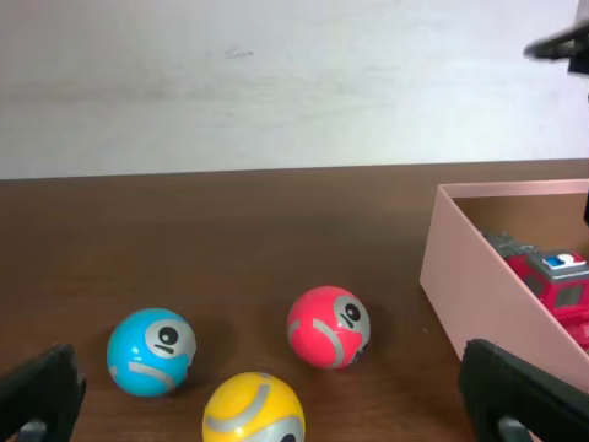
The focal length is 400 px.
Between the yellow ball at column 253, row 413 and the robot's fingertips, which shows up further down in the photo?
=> In the photo, the yellow ball at column 253, row 413 appears further down.
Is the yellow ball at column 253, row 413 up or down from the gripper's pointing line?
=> It's down in the gripper's frame.
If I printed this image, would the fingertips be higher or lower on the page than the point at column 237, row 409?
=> The fingertips are higher in the image.
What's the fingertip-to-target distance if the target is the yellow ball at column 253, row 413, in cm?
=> 13.2 cm away.
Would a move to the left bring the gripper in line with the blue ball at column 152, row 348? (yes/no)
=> Yes.
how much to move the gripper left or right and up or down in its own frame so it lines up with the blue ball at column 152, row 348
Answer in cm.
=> The gripper should go 7.7 cm left and 11.0 cm down.
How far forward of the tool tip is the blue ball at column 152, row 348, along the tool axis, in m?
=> Close to 0.119 m.
